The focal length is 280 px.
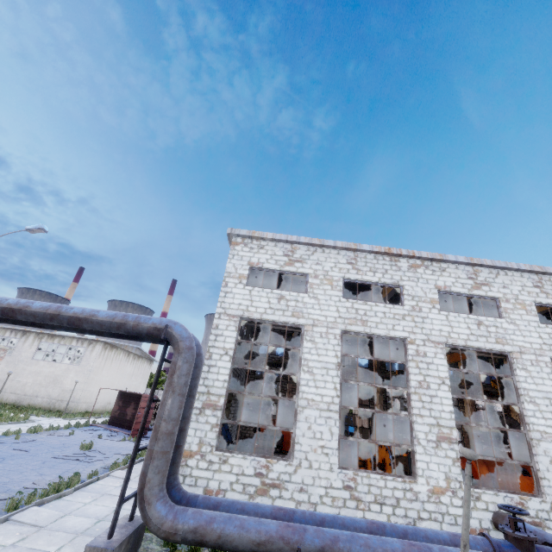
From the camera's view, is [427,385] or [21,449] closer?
[427,385]

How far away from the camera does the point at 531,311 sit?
12750 mm

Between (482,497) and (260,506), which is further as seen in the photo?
(482,497)

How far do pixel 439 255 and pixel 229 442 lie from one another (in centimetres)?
1371

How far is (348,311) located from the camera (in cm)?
1248

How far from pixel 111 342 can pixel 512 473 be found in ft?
125

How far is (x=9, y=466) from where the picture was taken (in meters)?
11.3

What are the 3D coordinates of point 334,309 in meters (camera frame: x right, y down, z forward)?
(2.64, 1.51, 12.52)

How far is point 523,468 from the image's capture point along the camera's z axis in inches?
508

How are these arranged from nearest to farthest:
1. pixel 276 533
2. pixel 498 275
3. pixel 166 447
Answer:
pixel 276 533, pixel 166 447, pixel 498 275

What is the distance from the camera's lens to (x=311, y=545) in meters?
5.65

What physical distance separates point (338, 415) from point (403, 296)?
614 cm

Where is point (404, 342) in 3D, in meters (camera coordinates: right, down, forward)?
(5.63, 2.94, 12.12)

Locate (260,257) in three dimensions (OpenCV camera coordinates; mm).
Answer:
(-741, -910, 13547)

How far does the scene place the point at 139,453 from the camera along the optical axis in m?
16.7

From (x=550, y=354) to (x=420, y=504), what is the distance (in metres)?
8.53

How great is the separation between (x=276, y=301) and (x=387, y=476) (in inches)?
305

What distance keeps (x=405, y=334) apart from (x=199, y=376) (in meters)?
8.91

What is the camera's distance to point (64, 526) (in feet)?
23.9

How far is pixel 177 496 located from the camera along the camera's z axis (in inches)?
267

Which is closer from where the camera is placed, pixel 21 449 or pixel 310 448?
pixel 310 448

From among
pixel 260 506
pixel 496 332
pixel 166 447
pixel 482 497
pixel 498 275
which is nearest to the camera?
pixel 166 447

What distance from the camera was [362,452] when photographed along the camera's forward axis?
14.0 meters
